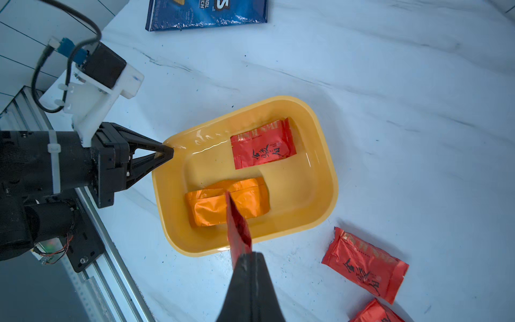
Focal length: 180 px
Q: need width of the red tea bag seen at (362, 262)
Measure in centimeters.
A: From the image, the width of the red tea bag seen at (362, 262) is estimated at 5.3 centimeters.
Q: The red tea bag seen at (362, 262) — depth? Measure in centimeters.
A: In camera coordinates, the red tea bag seen at (362, 262) has a depth of 24.5 centimeters.
